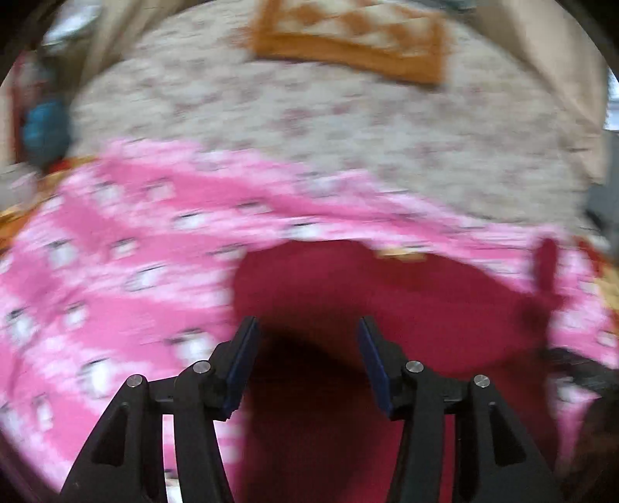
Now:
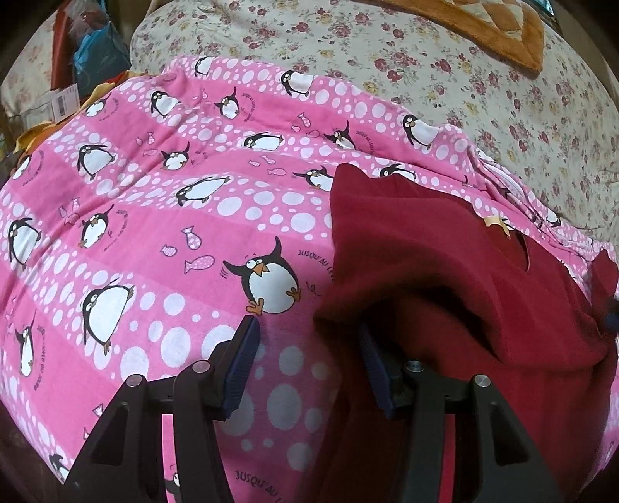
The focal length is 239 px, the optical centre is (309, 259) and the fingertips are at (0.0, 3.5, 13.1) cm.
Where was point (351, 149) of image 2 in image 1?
[262, 214]
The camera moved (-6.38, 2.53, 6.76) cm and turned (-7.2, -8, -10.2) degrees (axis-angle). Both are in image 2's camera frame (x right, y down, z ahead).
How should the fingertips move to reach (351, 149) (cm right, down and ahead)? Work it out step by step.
Same point in image 1: (262, 214)
Lens distortion: too large to triangulate
Depth by eye ~ 30.2 cm
Right of the camera ~ 5.8 cm
Down from the camera ~ -15.2 cm
Offset = (right, down, depth) - fingertips = (5.8, -15.2, 30.2) - (0.0, 3.5, 13.1) = (5.8, -18.7, 17.1) cm
Would closing now pinch that exact spot? no
